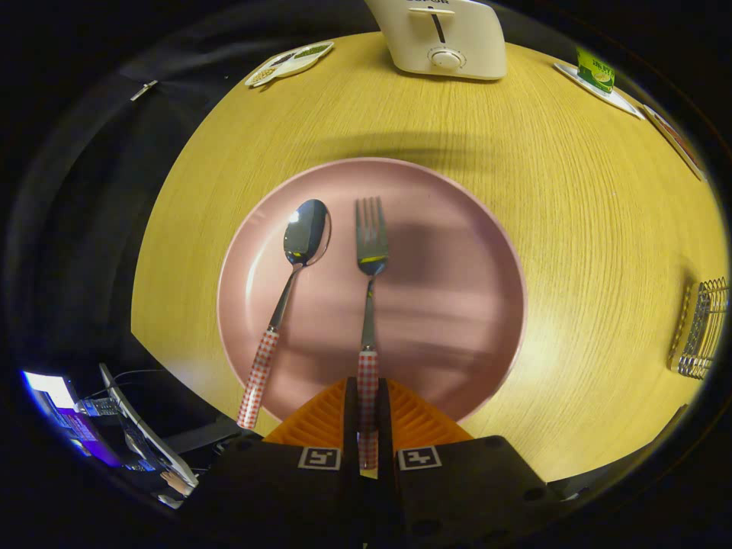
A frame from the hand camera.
(1) Has the point at 363,173 got more than 3 inches of space between it and the camera?
Solution: yep
(2) Has the matching steel spoon seen at 284,296 got more than 10 inches of space between it and the camera?
Solution: nope
(3) Has the pink round plate seen at 455,305 got more than 4 inches of space between it and the camera?
Solution: yep
(4) Has the point at 385,219 got more than 2.6 inches of space between it and the camera?
Solution: yep
(5) Has the point at 507,272 got more than 3 inches of space between it and the camera?
Solution: yep
(6) Has the point at 557,159 got more than 3.8 inches of space between it and the camera?
Solution: yep
(7) Is the point at 164,226 nearer to the camera than the point at 483,392, or the other way round? Reply in plain English.
Solution: Out of the point at 483,392 and the point at 164,226, closest to the camera is the point at 483,392.
(8) Quick one: depth of the point at 488,229? Reply in plain English.
Solution: The scene depth at the point at 488,229 is 5.2 inches.
